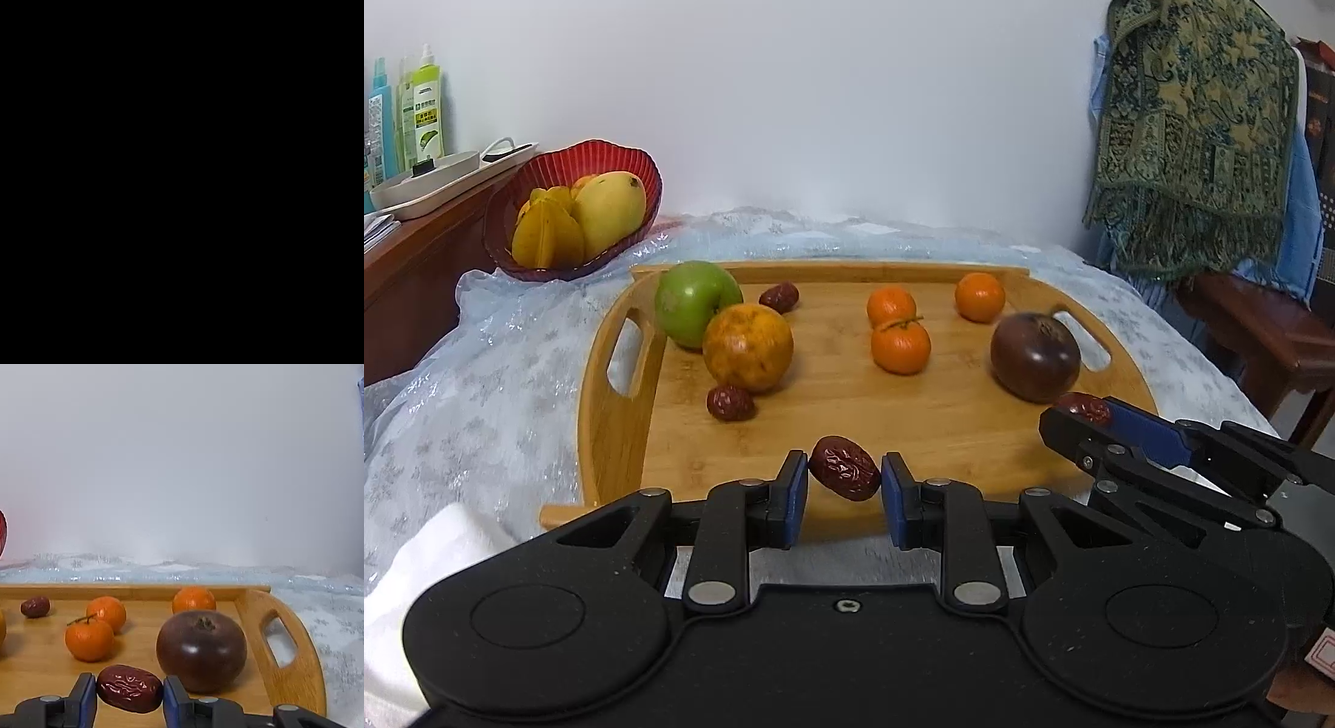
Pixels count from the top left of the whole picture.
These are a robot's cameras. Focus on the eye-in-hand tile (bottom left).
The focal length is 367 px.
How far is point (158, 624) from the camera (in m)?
0.35
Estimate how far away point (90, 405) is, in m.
0.64
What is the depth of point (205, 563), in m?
0.70
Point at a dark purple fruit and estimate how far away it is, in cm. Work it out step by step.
Location: (200, 652)
Edges: (156, 652), (247, 652)
Size in the image = 247 - 156 = 91 px
Physical size ≈ 6.4 cm
Depth = focal length × physical size / size in the image = 367 × 6.4 / 91 = 25.8 cm
